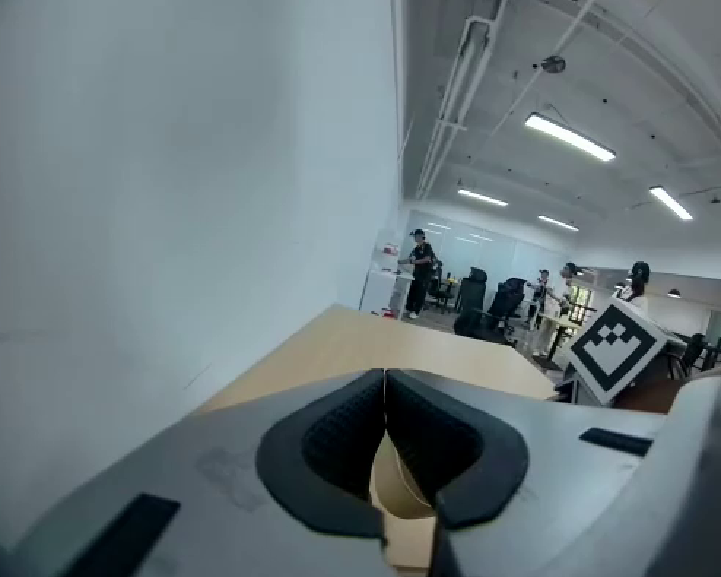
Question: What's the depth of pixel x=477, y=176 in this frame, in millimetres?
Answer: 3873

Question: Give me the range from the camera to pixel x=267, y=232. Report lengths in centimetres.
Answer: 43.5

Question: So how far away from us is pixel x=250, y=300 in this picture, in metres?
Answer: 0.446

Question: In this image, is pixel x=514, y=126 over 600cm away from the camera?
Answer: No.

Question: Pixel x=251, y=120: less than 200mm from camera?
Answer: No.

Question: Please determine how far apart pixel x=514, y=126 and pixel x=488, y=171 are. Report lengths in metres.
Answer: 1.453

